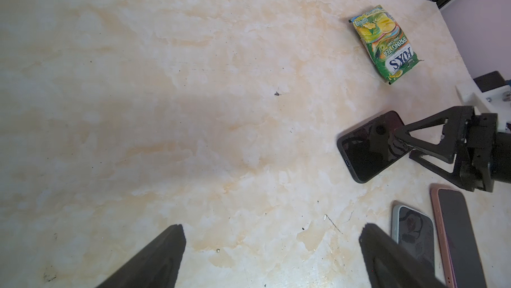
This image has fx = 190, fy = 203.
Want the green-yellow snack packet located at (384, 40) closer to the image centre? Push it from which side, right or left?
right
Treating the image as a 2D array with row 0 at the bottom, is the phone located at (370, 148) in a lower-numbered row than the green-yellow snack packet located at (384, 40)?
yes
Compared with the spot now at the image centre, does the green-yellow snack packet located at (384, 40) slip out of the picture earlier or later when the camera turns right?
later
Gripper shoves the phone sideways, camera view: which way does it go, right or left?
right
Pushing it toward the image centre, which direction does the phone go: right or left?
left
